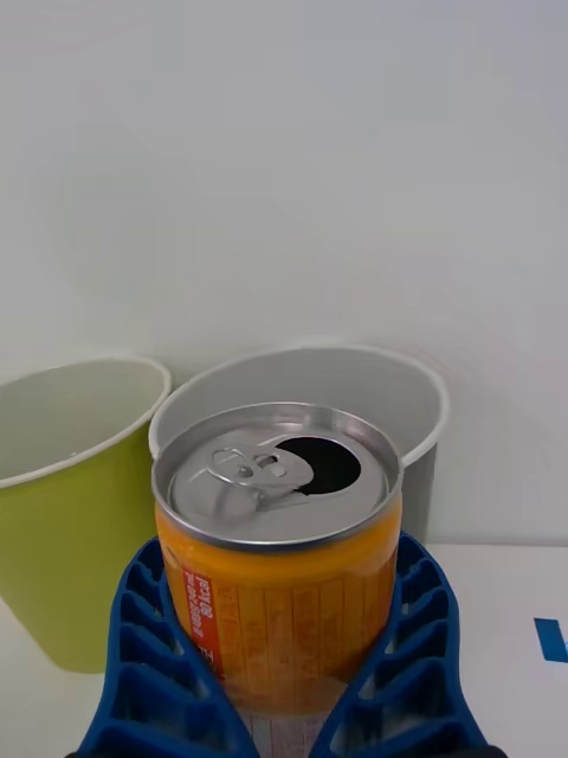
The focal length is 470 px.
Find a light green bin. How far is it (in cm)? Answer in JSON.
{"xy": [76, 490], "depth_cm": 31.1}
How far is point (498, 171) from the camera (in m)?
0.336
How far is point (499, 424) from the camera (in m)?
0.422
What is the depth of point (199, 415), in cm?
38.0
